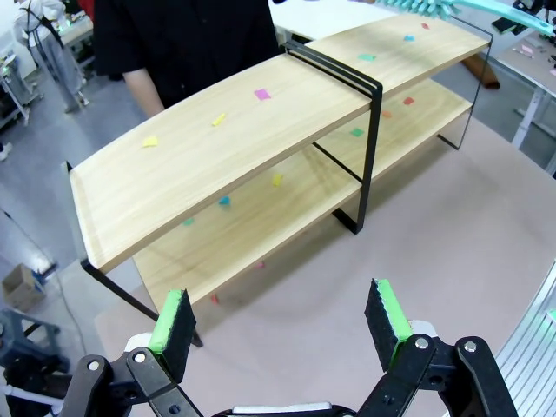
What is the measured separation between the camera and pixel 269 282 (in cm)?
62.7

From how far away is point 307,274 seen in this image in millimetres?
626

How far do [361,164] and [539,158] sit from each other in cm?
209.8

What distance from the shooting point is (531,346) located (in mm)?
452

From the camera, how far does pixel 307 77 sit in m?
0.434

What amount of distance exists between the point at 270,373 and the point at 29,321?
71.78 inches

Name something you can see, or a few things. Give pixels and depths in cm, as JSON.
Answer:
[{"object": "shelves", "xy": [227, 156], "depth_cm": 36.0}]

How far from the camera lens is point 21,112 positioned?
3472mm

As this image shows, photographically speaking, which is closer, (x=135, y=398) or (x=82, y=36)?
(x=135, y=398)

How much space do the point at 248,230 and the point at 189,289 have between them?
0.439 feet

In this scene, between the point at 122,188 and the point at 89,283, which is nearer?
the point at 122,188

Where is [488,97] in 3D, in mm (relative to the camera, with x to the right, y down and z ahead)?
(1784, -977, 2124)

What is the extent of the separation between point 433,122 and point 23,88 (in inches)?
212.04

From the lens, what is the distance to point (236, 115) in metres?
0.402

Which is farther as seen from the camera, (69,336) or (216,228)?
(69,336)

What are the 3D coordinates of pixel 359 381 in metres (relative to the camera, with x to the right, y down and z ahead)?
(0.144, 0.300, 0.494)

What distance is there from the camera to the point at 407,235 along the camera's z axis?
0.646 metres

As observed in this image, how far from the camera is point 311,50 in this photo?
44.9cm
